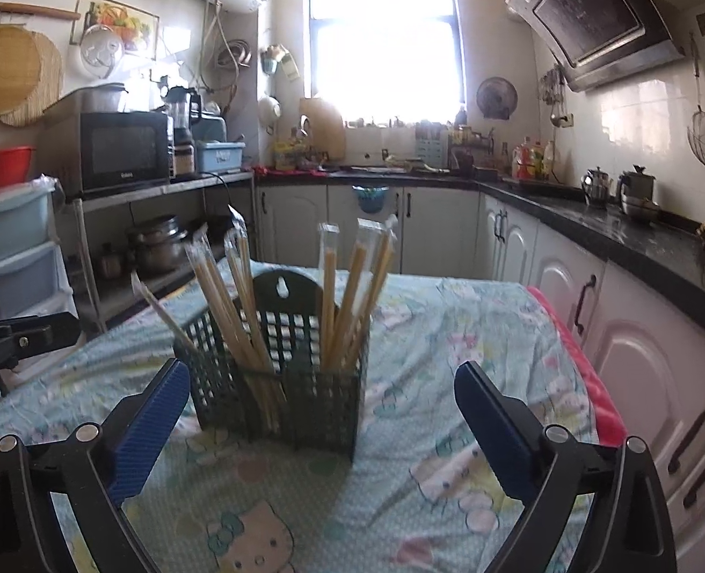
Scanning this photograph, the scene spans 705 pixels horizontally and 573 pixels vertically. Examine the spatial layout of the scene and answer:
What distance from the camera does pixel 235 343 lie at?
26.6 cm

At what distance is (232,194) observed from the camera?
5.919ft

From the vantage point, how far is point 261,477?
260mm

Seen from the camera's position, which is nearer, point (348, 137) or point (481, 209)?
point (481, 209)

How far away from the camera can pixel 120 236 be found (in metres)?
1.24

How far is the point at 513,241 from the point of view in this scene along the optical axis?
1.11 meters

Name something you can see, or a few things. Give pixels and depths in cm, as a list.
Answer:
- chopstick basket (280,381): 26.6 cm

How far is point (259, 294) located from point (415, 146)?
6.809 feet

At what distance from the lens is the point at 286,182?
1768mm

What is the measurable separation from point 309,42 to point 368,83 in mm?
576

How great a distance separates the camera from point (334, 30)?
6.405 feet

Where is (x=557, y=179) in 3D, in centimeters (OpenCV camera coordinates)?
(119.3, -59.4, 155.9)

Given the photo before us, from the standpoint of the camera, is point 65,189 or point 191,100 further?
point 191,100

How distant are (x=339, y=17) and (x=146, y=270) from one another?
2276mm

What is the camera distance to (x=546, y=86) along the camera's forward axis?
5.182 ft

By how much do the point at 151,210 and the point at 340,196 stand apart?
3.351 feet

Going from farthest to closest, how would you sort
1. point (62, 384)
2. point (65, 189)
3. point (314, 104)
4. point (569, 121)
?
point (314, 104)
point (569, 121)
point (65, 189)
point (62, 384)

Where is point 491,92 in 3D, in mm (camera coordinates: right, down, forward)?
(982, -1303, 1825)
